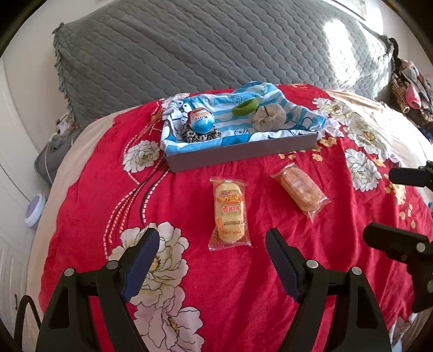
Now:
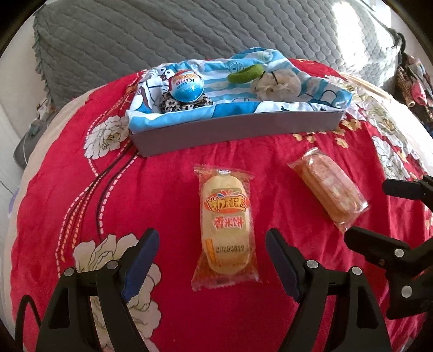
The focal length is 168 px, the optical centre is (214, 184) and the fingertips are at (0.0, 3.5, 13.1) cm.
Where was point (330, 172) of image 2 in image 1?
[298, 178]
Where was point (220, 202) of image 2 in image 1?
[226, 198]
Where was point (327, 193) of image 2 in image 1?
[295, 192]
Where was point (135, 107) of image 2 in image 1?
[165, 136]
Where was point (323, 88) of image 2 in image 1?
[303, 116]
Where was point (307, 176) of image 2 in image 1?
[283, 182]
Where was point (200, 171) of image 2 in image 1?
[214, 181]
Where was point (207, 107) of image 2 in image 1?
[217, 140]
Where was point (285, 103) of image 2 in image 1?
[271, 132]
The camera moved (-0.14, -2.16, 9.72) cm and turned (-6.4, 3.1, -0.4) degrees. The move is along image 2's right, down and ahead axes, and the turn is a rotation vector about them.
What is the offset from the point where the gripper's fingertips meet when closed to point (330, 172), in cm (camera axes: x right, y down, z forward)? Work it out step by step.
Same point in image 1: (298, 178)
Lens distortion: too large to triangulate
Estimated depth ≈ 13.9 cm
Right of the camera ≈ 11.7 cm
Down from the camera ≈ -1.2 cm
Offset = (right, down, depth) - fingertips = (11.7, -1.2, 13.9) - (0.0, 3.5, 13.1) = (11.7, -4.7, 0.8) cm
Is that point where the fingertips would close? no
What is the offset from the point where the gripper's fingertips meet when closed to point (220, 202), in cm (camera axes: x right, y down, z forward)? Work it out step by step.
Same point in image 1: (226, 198)
Lens distortion: small
With the camera's turn undone = (226, 198) rotated by (6.4, -3.1, 0.4) degrees = (217, 179)
Disparity in y = 179 - 202 = -23 px
Pixels from centre = 179 - 184 = -5 px
Depth = (focal length × move down - pixels from centre × move ahead) / disparity = (168 × (-2.16) - (-5) × 9.72) / (-23) = (-362.88 - (-48.6)) / (-23) = -314.28 / (-23) = 13.7 cm
Right of the camera = (x - centre x) × depth / focal length = (220 - 214) × 13.7 / 168 = 0.5 cm
Down from the camera = (y - centre y) × depth / focal length = (202 - 184) × 13.7 / 168 = 1.5 cm
Offset = (right, down, depth) - fingertips = (0.5, 1.5, 13.7) - (0.0, 3.5, 13.1) = (0.5, -2.0, 0.6) cm
Is that point where the fingertips would close? maybe
